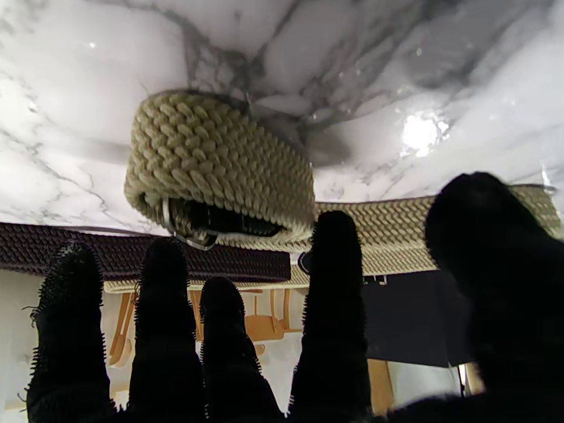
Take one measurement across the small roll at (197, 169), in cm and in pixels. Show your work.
Physical size ≈ 7.2 cm
Endpoints: (128, 160), (313, 185)
Apparent size = √((313 − 128)² + (185 − 160)²) = 187 px
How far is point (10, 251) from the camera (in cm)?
23.2
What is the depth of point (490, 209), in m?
0.060
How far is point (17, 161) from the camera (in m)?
0.142
